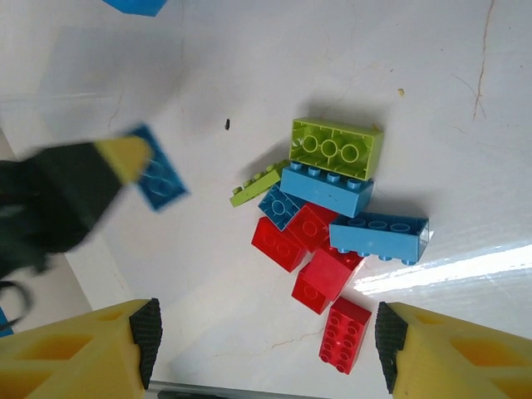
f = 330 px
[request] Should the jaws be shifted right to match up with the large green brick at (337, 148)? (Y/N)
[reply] Y
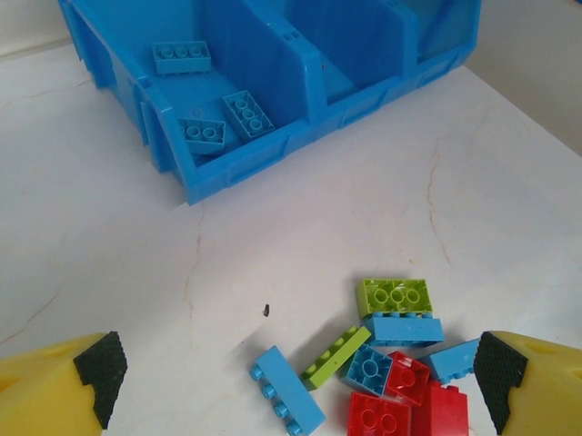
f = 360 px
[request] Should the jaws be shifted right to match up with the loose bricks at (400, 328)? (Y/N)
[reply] Y
